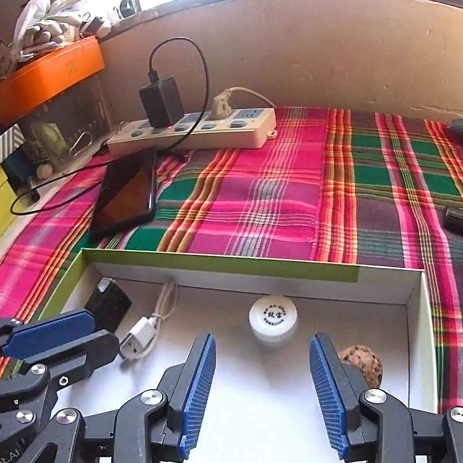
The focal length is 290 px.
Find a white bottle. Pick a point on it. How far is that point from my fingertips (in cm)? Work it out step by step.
Where the fingertips would meet: at (262, 348), depth ≈ 12.9 cm
White bottle: at (273, 320), depth ≈ 15.8 cm
Forward = object depth - fingertip depth = 15.8 - 12.9 = 2.9 cm
Right of the fingertips ≈ 0.6 cm
Down from the fingertips ≈ -0.8 cm
Straight-line distance = √(forward² + right² + down²) = √(2.9² + 0.6² + (-0.8)²) = 3.1 cm
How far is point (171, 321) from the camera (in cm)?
18.9
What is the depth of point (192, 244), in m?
0.23
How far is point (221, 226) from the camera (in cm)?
24.2
